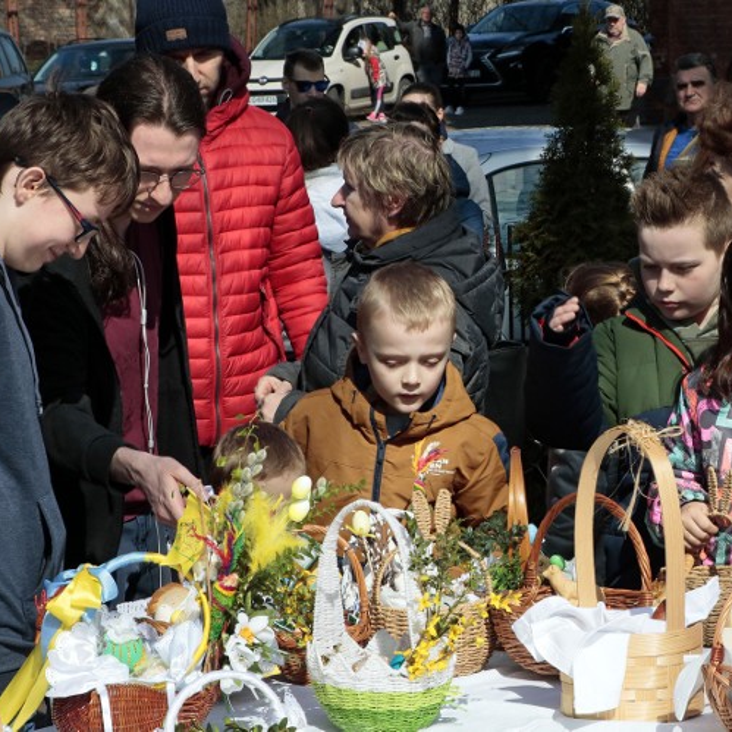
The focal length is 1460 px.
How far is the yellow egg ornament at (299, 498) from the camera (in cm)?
253.3
